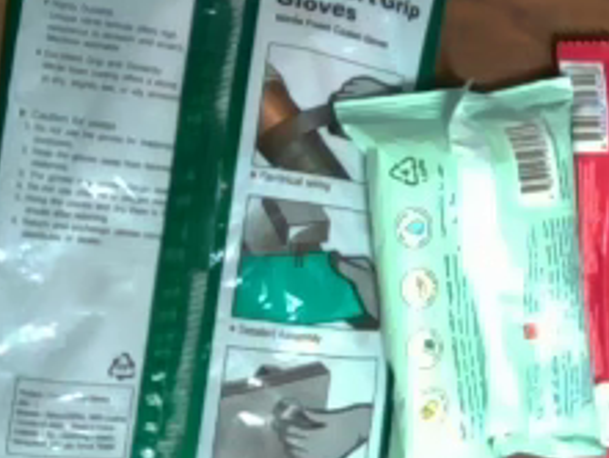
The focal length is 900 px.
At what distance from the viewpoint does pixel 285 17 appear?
279mm

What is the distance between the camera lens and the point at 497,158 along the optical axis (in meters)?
0.285

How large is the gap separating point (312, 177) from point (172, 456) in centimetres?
9.5

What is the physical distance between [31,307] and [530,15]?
19.4 centimetres

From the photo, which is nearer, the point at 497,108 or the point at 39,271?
the point at 39,271

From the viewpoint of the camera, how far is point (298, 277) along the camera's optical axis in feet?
0.926

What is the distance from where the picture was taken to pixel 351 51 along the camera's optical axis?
28.5 cm

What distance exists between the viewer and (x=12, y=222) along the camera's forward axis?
0.270 m

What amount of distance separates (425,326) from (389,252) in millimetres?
26

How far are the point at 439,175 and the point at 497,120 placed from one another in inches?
1.20

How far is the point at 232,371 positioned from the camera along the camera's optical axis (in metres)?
0.281

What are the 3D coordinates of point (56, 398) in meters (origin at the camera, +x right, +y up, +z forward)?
(-0.073, -0.050, 0.272)

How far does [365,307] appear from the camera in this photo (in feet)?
0.940

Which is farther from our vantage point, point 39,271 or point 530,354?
point 530,354

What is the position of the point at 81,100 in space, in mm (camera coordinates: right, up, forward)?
(-66, 39, 271)

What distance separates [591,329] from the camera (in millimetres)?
308

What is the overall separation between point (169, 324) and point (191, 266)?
0.062 ft

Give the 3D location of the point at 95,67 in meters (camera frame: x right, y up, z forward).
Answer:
(-0.062, 0.049, 0.271)

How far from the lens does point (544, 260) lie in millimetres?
292
